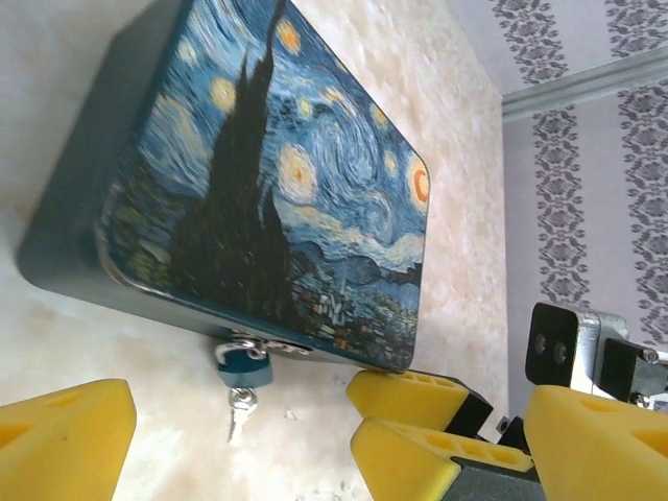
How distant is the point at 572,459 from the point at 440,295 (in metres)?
0.37

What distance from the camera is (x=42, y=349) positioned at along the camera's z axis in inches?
5.92

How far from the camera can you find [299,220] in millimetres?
157

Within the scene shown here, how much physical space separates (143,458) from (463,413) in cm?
15.8

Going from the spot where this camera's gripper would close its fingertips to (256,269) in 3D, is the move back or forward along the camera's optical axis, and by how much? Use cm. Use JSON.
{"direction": "forward", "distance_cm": 4.4}

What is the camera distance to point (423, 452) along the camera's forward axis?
13.9cm

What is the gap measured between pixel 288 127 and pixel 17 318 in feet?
0.40

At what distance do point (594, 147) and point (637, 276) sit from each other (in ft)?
0.76

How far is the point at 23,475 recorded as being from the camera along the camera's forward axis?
6.2 centimetres

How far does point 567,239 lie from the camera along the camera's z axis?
0.69 metres

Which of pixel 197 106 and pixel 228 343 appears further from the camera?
pixel 228 343

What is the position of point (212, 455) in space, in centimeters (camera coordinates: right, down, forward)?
(-5.7, 10.1, 20.4)

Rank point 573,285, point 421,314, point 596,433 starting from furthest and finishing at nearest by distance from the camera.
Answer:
1. point 573,285
2. point 421,314
3. point 596,433

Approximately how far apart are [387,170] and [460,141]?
0.37 metres

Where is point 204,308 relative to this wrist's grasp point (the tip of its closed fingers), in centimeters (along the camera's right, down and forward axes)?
(-3.8, -1.8, 2.9)

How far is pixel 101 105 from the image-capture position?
146mm

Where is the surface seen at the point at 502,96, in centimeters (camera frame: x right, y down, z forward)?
(33.8, -30.3, 78.5)

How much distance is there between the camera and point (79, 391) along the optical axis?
0.08 meters

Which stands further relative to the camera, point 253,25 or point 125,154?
point 253,25

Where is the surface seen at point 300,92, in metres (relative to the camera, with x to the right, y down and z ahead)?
(-0.011, -0.064, 0.163)

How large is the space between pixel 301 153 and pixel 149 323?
0.10m

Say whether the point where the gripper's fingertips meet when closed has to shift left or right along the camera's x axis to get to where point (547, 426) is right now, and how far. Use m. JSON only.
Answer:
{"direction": "right", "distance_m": 0.046}

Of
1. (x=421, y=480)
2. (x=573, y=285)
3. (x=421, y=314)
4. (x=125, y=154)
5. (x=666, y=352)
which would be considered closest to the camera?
(x=125, y=154)

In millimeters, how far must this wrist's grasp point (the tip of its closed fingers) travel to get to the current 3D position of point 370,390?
132

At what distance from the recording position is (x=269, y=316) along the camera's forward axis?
0.14m

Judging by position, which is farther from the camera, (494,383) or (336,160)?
(494,383)

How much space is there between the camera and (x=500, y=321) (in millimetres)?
612
